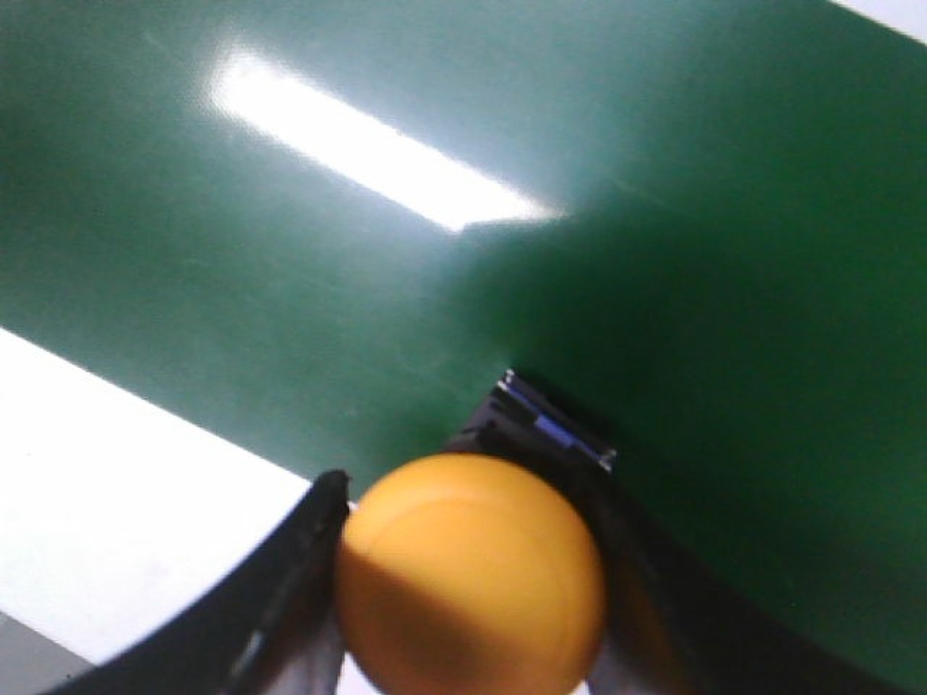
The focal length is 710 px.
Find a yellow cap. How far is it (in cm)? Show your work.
Location: (471, 587)
Edge pixels: (336, 574), (601, 574)
Size in the image = 601 - 336 = 265 px
Real size ≈ 3.6 cm
Distance = focal length · real size / size in the image = 710 · 3.6 / 265 = 9.6 cm
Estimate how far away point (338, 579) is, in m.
0.097
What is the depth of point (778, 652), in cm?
6.7
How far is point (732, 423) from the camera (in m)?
0.164
